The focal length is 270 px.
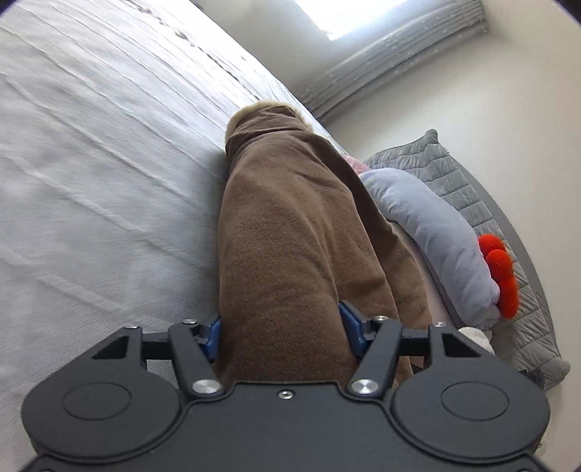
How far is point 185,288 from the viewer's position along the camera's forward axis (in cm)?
21.8

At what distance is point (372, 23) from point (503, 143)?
1.585 meters

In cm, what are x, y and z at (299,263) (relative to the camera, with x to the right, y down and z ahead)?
(0.8, 0.9, 13.7)

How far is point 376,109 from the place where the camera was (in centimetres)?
218.5

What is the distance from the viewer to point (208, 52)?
617 mm

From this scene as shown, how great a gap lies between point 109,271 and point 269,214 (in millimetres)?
121

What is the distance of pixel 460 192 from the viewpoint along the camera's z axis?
1.335 metres

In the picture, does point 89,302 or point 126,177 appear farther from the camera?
point 126,177

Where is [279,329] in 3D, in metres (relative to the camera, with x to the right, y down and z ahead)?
(-0.002, 0.038, 0.116)

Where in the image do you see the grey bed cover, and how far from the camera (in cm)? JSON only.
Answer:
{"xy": [91, 163], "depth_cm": 18.7}

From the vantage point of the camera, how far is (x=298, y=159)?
0.706 feet

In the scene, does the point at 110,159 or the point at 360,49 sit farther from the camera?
the point at 360,49

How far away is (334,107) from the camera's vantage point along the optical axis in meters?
2.340

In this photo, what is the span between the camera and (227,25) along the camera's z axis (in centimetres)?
166.1

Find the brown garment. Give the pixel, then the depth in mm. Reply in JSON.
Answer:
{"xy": [291, 236], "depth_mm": 148}

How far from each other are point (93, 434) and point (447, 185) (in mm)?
1765

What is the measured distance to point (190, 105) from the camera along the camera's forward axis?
385 millimetres

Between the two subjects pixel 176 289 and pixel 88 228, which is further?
pixel 176 289

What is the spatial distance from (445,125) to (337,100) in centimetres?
105.4
